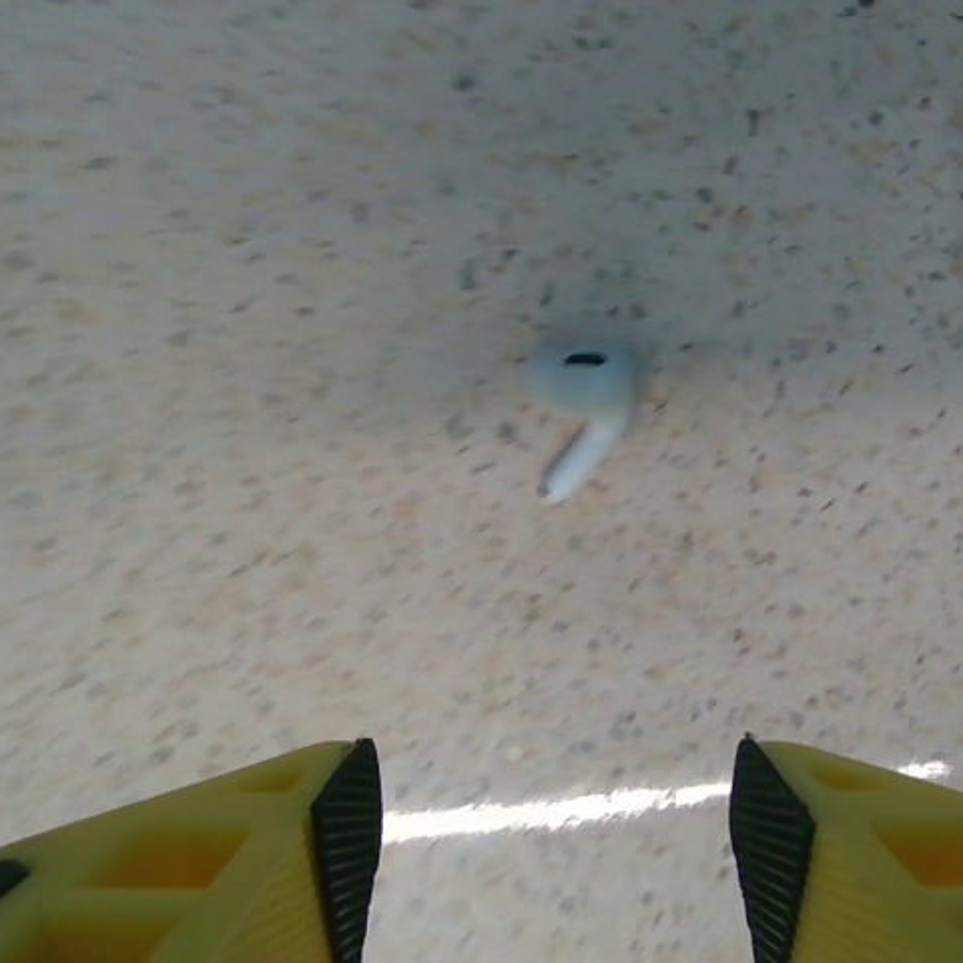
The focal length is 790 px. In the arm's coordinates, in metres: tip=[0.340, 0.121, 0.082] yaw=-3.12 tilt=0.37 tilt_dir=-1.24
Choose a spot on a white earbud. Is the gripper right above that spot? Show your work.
White earbud: pixel (582, 382)
Spot straight below the gripper: (592, 621)
Gap right in the picture ≈ -0.002 m
Gap up in the picture ≈ 0.048 m
Picture right, in the arm's axes = (cos(yaw), sin(yaw)) = (cos(-3.12), sin(-3.12)) = (-1.000, -0.022)
Picture up, in the arm's axes = (-sin(yaw), cos(yaw)) = (0.022, -1.000)
Move = gap right × picture right + gap up × picture up = -0.002 × (-1.000, -0.022) + 0.048 × (0.022, -1.000) = (0.003, -0.048) m
Target = tip + move = (0.340, 0.121) + (0.003, -0.048) = (0.343, 0.073) m
Distance to move = √(0.003² + (-0.048)²) = 0.048 m
Lined up (within 0.02 m)? 0.048 ≥ 0.02, so no
